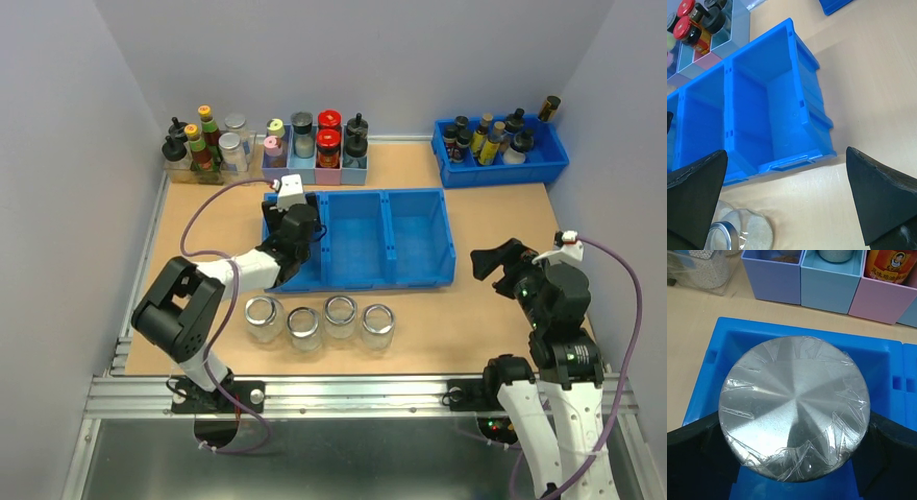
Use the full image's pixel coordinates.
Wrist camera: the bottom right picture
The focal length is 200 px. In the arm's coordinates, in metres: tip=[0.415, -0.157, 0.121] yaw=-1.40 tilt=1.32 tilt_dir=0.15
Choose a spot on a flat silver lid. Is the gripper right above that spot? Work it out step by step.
Flat silver lid: at (795, 411)
Going straight down, the gripper lands at: (796, 399)
Gap right in the picture ≈ -0.002 m
Gap up in the picture ≈ -0.025 m
Picture right, in the arm's axes = (cos(yaw), sin(yaw)) = (cos(-1.40), sin(-1.40)) = (0.170, -0.985)
Picture up, in the arm's axes = (-sin(yaw), cos(yaw)) = (0.985, 0.170)
Move = gap right × picture right + gap up × picture up = -0.002 × (0.170, -0.985) + (-0.025) × (0.985, 0.170) = (-0.025, -0.002) m
New position = tip + move = (0.415, -0.157) + (-0.025, -0.002) = (0.390, -0.159) m
Distance to move = √((-0.025)² + (-0.002)²) = 0.025 m
Lined up (within 0.02 m)? 0.025 ≥ 0.02, so no
